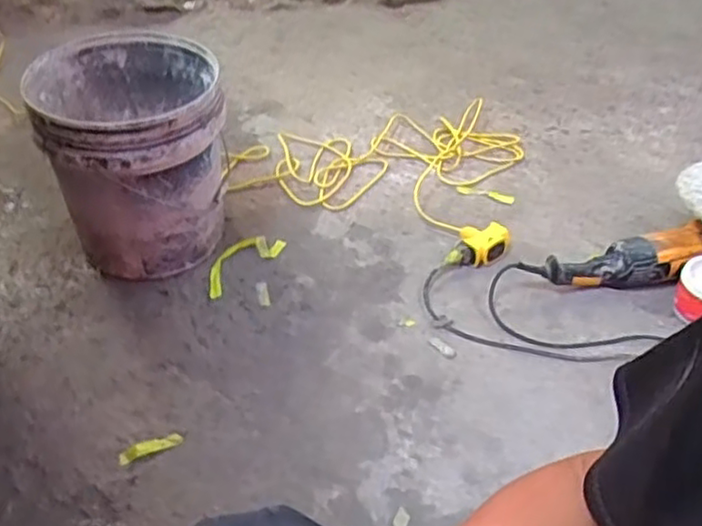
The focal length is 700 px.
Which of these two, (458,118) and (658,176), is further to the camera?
(458,118)

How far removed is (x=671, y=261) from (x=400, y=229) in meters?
0.460

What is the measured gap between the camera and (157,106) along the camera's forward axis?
1228 mm

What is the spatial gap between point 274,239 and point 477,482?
1.816 feet

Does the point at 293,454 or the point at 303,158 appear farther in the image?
the point at 303,158

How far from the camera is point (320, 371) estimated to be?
3.515 feet

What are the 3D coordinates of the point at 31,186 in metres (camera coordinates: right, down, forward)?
(-0.597, -0.144, 1.318)

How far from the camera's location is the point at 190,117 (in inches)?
39.60

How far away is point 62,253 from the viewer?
3.975 ft

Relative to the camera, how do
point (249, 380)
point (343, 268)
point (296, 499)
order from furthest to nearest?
point (343, 268)
point (249, 380)
point (296, 499)

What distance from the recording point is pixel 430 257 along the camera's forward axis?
4.084 ft

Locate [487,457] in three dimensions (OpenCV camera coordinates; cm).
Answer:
(18.6, 26.5, 95.9)

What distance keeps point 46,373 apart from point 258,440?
33.5 centimetres

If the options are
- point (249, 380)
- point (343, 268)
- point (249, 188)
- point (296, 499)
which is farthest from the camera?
point (249, 188)

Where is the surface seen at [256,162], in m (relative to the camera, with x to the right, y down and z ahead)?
(-0.192, -0.204, 1.429)

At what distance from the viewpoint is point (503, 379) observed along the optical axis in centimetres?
104.9

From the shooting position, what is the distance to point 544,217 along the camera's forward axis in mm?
1330

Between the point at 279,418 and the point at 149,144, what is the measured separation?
1.413 feet

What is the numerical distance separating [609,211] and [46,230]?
1.038 meters

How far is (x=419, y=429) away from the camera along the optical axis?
3.264ft

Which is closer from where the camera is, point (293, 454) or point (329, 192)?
point (293, 454)

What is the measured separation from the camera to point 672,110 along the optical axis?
5.430ft

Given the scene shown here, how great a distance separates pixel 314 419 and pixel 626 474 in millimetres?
715
